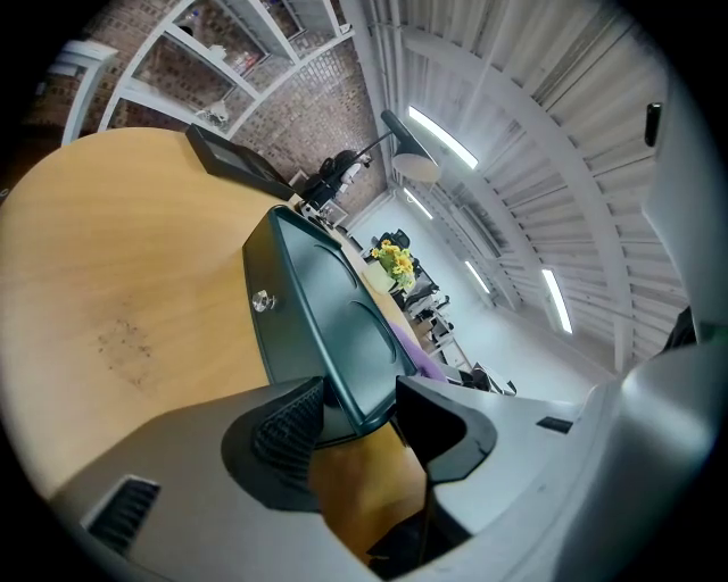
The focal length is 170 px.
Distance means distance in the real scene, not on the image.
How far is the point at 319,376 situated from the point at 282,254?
0.109 m

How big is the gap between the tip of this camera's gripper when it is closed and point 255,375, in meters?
0.101

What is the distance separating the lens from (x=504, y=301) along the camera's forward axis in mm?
4293

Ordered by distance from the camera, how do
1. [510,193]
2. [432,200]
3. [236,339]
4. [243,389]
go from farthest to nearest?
[432,200] > [510,193] > [236,339] > [243,389]

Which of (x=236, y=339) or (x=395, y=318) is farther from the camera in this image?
(x=395, y=318)

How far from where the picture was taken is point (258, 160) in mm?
457

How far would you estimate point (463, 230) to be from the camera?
3.908m

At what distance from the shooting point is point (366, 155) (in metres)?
2.113

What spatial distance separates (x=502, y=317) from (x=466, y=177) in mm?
3900

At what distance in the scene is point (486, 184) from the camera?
2318 mm

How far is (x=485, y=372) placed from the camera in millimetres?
214

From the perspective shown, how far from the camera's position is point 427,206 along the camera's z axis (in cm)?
463.5

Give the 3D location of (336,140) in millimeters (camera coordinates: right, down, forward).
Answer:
(-483, -2589, 2421)

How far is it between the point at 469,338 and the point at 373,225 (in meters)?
4.517

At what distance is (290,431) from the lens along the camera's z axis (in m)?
0.059

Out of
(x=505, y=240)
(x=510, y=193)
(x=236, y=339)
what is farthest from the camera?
(x=505, y=240)

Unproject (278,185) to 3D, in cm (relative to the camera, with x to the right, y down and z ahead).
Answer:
(-24.6, -29.6, 42.0)

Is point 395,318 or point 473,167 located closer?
point 395,318

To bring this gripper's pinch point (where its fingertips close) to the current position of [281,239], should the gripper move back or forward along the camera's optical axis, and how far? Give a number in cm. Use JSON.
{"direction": "forward", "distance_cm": 4.4}

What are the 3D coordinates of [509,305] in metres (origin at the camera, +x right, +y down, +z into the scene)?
(4.197, 0.469, 4.113)

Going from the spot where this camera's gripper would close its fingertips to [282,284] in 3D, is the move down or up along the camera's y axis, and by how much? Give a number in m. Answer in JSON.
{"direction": "up", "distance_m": 0.057}

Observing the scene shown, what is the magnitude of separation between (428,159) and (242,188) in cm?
47.3

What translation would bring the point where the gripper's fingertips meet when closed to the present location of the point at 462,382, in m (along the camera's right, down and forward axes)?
(0.129, 0.077, 0.094)

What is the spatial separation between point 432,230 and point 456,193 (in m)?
1.584

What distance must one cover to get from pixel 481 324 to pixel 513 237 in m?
3.094

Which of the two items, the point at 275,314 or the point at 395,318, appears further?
the point at 395,318

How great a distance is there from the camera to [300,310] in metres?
0.117
